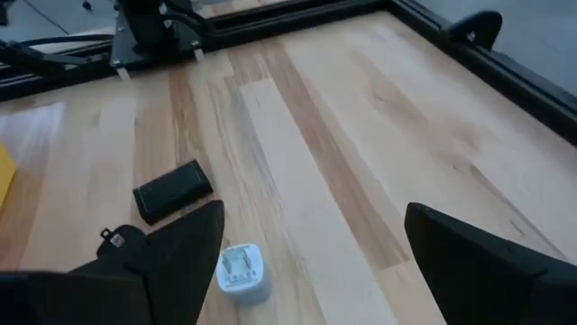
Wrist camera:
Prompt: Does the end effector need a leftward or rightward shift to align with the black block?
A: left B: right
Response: A

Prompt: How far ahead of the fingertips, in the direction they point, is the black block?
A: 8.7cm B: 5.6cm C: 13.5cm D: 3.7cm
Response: C

